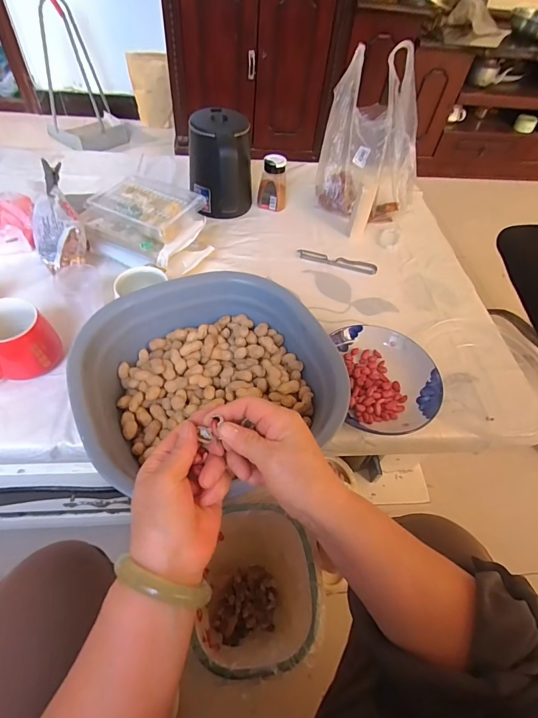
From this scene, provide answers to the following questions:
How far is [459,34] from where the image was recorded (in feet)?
5.709

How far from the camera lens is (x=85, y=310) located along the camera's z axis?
0.580m

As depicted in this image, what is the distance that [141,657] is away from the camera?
0.242 m

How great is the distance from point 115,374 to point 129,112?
7.093 feet

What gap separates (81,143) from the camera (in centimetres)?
189.4

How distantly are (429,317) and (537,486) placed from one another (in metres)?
0.782

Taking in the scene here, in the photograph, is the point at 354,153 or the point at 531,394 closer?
the point at 531,394

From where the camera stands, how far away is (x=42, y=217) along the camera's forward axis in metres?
0.627

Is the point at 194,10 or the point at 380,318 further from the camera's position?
the point at 194,10

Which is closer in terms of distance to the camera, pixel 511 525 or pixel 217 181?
pixel 217 181

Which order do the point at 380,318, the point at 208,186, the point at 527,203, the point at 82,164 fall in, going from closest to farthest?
the point at 380,318
the point at 208,186
the point at 82,164
the point at 527,203

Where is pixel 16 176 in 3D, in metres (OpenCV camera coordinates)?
(-0.581, -0.420, 0.868)

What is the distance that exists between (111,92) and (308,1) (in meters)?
1.143

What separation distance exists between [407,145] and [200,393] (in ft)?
2.277

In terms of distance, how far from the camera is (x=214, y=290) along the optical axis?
53.3 centimetres

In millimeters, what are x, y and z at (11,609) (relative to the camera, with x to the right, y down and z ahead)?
(-258, 250, 377)

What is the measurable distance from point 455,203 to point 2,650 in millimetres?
2024

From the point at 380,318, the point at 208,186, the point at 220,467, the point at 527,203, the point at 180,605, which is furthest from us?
the point at 527,203

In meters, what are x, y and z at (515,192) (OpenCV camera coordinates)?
(0.936, -0.633, 1.433)

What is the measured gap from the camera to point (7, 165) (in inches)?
34.60

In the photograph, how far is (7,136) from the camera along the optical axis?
207.2 cm

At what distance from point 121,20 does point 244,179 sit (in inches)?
65.58

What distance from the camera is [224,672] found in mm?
544
